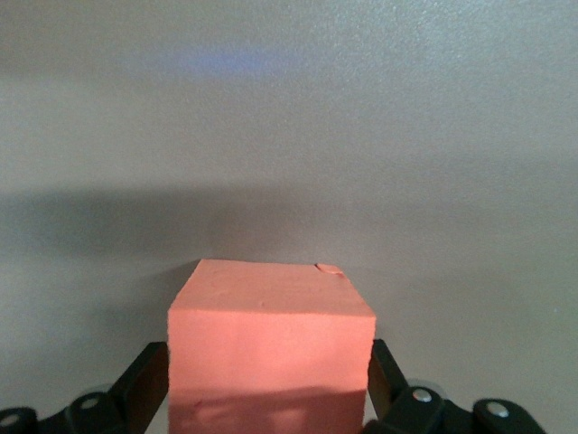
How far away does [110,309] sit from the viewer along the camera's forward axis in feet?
0.556

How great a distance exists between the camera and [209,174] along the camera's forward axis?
15.1 cm

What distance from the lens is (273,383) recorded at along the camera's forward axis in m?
0.108

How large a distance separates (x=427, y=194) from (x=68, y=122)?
0.512ft

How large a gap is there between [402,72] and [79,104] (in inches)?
5.17

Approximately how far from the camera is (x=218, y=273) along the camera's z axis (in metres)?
0.142

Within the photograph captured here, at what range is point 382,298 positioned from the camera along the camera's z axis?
0.171 meters

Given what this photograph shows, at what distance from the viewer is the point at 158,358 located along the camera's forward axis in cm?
13.7

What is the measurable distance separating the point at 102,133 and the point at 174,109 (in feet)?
0.106

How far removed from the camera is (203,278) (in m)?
0.135

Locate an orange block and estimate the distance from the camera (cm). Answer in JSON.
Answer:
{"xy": [271, 347], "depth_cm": 10.6}

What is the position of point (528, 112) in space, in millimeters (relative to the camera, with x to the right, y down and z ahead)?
(100, -44, 145)

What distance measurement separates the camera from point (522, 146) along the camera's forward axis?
14.9 centimetres

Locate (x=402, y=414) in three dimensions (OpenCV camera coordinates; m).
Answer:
(0.031, 0.054, 0.095)

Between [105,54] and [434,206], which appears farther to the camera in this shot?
[434,206]

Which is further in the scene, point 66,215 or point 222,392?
point 66,215

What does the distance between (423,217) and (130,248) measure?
13.5cm

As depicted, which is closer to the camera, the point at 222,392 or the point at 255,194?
the point at 222,392
